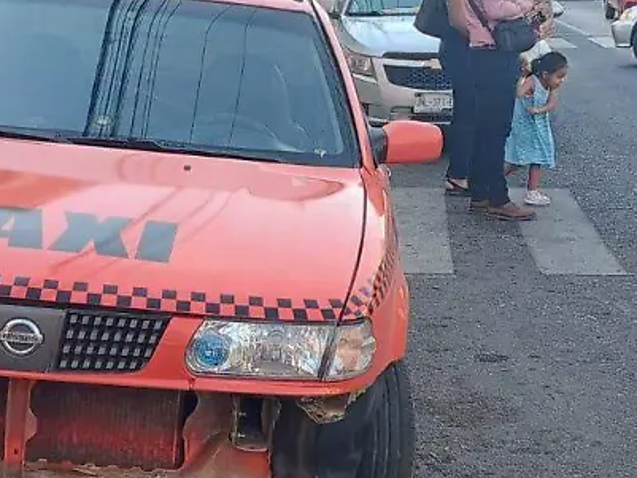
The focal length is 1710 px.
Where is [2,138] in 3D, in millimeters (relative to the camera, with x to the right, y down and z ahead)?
(-963, -304, 5213)

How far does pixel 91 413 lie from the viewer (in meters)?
4.23

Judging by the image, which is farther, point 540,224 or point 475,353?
point 540,224

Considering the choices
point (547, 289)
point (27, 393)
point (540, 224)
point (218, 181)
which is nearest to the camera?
point (27, 393)

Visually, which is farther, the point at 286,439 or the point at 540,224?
the point at 540,224

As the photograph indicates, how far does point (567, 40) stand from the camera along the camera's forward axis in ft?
100.0

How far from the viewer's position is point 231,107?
550 cm

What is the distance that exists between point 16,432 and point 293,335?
2.38 feet

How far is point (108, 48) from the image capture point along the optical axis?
5.64 m

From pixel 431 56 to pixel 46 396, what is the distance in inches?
378

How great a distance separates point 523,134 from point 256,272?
24.2 ft

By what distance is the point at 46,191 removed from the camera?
4654mm

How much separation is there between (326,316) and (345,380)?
17 cm

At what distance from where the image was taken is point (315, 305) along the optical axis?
13.7 ft

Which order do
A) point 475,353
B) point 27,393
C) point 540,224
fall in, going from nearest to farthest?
point 27,393
point 475,353
point 540,224

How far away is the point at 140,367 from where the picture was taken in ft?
13.4

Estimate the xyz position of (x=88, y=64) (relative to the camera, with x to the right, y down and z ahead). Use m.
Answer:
(-0.75, -0.57, 5.59)

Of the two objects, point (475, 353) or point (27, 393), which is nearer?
point (27, 393)

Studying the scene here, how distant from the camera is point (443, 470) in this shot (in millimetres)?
5639

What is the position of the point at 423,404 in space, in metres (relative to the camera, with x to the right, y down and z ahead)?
(0.40, 0.63, 6.45)

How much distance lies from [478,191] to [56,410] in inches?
273

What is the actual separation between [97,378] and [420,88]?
31.7 feet

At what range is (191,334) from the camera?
4.08 meters
